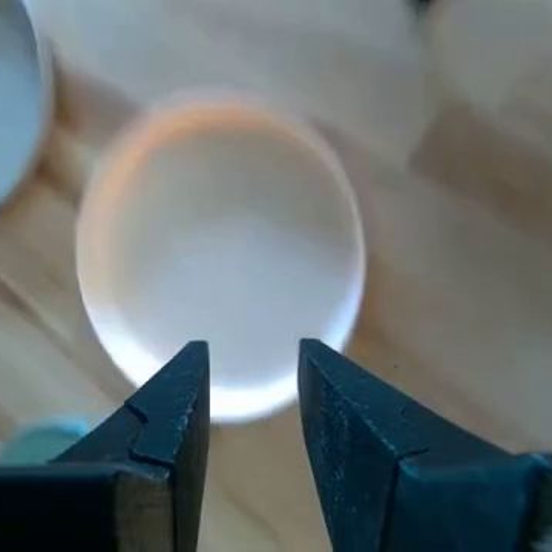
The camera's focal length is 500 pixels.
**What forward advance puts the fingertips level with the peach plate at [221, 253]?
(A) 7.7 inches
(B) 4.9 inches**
(A)

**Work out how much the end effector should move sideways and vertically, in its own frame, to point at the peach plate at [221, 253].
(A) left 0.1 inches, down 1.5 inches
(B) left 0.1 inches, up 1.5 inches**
(A)

